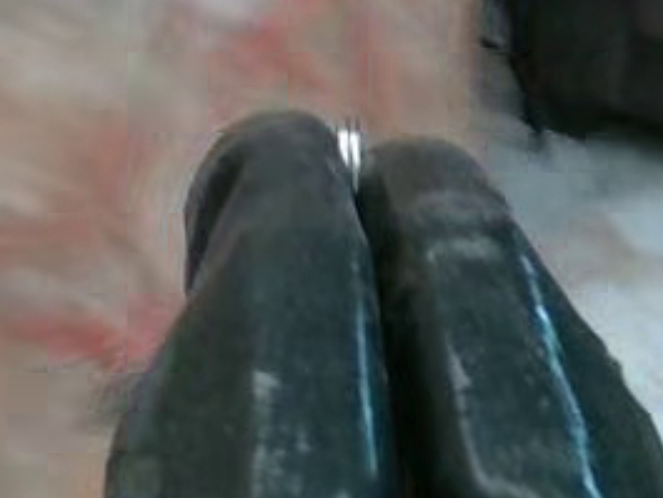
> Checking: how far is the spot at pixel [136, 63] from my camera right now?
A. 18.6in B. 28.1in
A
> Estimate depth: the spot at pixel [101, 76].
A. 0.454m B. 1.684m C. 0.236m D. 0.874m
A
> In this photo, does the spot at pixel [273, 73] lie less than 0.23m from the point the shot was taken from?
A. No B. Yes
A
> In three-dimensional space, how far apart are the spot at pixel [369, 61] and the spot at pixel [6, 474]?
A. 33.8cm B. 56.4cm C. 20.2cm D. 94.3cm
A
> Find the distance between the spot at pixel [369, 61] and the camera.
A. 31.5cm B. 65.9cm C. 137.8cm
B
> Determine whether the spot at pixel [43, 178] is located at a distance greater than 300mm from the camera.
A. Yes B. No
A
